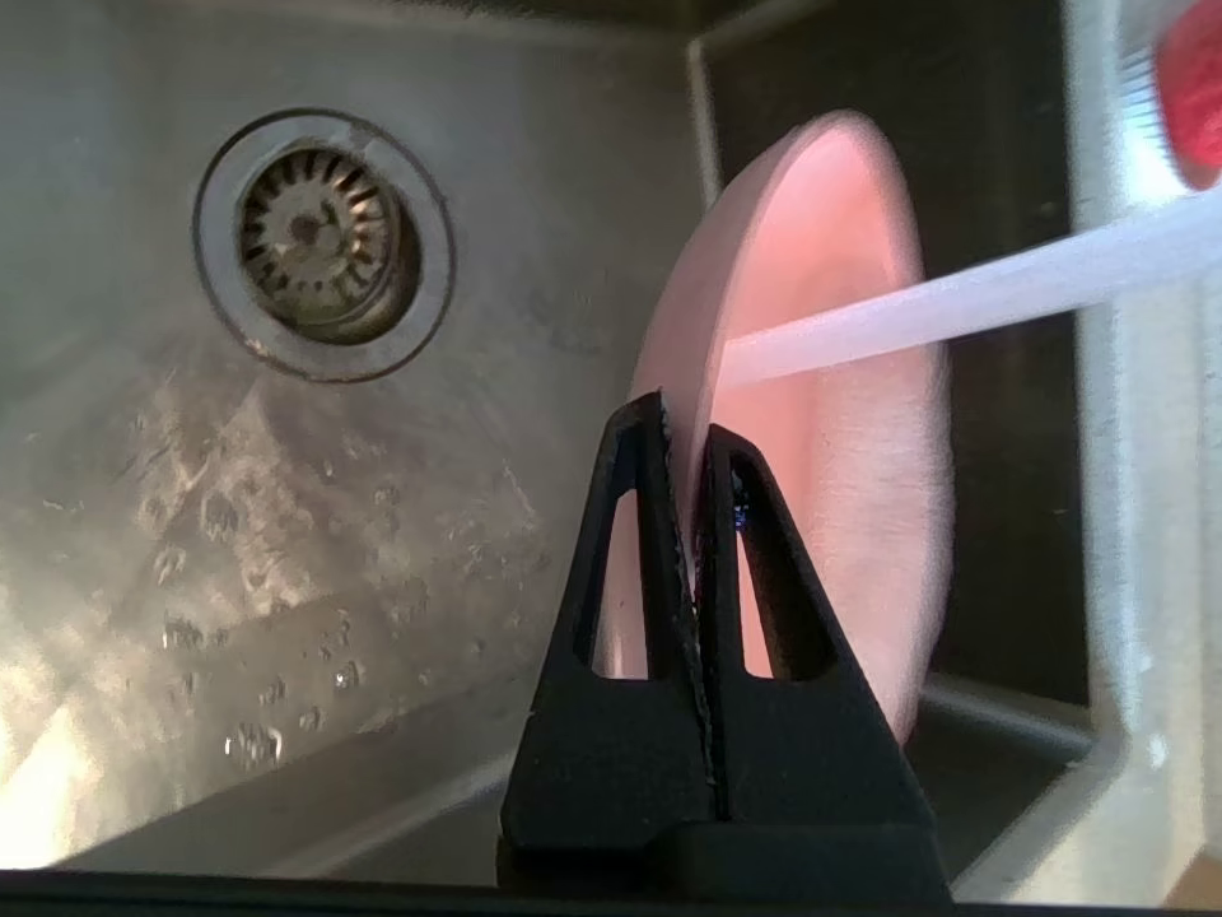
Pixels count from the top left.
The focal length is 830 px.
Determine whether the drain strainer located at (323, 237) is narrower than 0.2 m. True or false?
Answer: true
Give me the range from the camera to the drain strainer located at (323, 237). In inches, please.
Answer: 14.6
